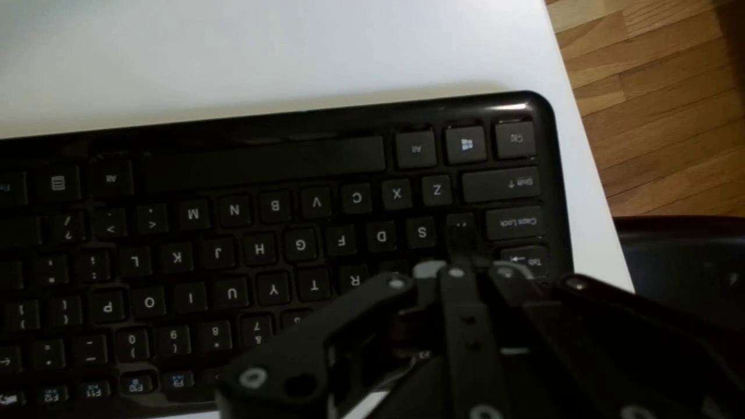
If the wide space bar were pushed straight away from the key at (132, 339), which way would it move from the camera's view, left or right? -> right
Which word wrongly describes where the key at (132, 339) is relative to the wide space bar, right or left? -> right
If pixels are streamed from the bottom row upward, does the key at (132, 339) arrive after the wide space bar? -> no
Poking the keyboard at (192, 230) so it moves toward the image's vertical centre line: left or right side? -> left
